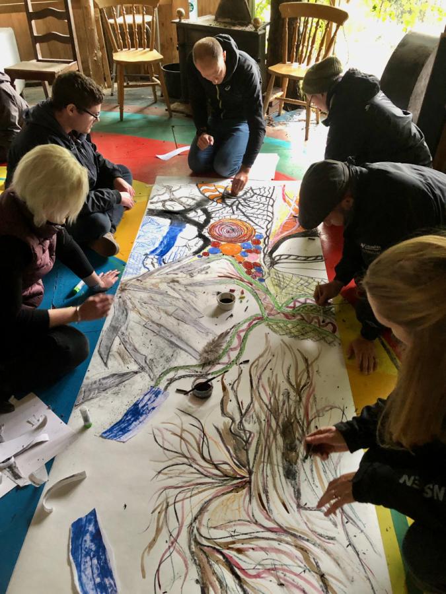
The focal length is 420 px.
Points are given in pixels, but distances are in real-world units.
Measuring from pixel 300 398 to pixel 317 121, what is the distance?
10.9 ft

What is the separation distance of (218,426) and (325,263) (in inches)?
46.8

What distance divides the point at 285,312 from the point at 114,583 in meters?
1.24

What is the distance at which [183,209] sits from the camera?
2.69 metres

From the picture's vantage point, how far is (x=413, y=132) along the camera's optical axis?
2352mm

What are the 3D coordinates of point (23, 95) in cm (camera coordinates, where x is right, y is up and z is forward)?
(-234, 237, 488)

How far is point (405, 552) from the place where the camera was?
1.10 meters

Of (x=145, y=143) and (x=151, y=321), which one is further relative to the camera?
(x=145, y=143)

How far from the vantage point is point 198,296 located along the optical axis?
6.72 feet

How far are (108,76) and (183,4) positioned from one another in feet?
3.89

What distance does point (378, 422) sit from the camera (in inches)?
44.4

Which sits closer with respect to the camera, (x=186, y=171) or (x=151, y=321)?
(x=151, y=321)

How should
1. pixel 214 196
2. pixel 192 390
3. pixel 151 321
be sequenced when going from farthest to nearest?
1. pixel 214 196
2. pixel 151 321
3. pixel 192 390

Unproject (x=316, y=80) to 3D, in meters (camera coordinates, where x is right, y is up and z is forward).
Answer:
(0.54, 1.24, 2.39)

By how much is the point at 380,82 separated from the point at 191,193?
1.61 metres

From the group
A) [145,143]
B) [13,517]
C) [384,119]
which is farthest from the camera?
[145,143]

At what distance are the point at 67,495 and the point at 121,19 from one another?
5058 mm

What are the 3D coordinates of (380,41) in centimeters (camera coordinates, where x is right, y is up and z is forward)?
(166, 270, 438)

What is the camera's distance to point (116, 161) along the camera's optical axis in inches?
133

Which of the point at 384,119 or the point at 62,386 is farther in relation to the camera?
the point at 384,119

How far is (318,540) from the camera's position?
121 centimetres

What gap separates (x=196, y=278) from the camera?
7.08 ft

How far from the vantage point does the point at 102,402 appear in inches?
62.0
